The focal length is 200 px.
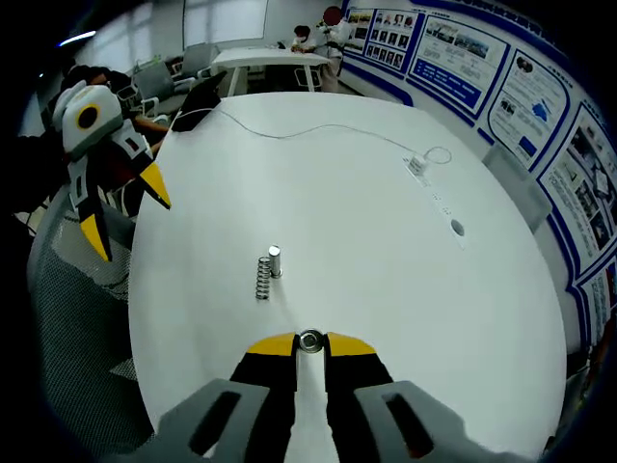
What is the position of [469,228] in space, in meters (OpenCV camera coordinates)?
(0.356, -0.025, 0.358)

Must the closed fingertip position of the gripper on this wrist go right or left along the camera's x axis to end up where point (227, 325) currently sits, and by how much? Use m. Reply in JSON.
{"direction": "left", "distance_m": 0.101}

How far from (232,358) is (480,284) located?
1.388 feet

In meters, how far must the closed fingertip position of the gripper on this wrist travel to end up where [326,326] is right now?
0.104

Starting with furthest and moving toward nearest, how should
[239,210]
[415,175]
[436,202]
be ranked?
1. [415,175]
2. [436,202]
3. [239,210]

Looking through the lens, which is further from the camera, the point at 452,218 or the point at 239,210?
the point at 452,218

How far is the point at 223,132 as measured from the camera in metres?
0.408

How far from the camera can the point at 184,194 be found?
0.295 m

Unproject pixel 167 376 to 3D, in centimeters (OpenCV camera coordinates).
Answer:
(-17.0, 16.1, 15.2)

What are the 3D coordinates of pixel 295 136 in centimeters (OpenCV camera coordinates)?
(-3.7, -23.5, 42.4)

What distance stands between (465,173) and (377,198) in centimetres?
44.0

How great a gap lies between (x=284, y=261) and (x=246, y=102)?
567mm

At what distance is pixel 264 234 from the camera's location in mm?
275

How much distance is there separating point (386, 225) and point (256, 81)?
144.66 inches

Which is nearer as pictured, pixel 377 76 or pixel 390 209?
pixel 390 209

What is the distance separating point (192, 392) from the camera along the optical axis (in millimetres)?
151

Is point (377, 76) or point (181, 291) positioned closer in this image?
point (181, 291)

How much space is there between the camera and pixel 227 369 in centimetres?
17.6

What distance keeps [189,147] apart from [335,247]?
0.392 m

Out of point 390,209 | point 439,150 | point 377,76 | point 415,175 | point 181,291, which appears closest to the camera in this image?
point 181,291

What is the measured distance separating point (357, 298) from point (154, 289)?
0.268 m

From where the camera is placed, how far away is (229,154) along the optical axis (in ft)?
1.188

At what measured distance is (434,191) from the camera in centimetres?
39.8

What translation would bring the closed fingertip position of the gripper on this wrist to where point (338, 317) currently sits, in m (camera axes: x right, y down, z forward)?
(0.028, 0.032, 0.103)

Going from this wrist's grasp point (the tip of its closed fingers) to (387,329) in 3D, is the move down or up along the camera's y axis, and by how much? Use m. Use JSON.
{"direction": "down", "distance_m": 0.052}

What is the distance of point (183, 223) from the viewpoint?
265 millimetres

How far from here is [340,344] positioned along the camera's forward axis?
0.086 metres
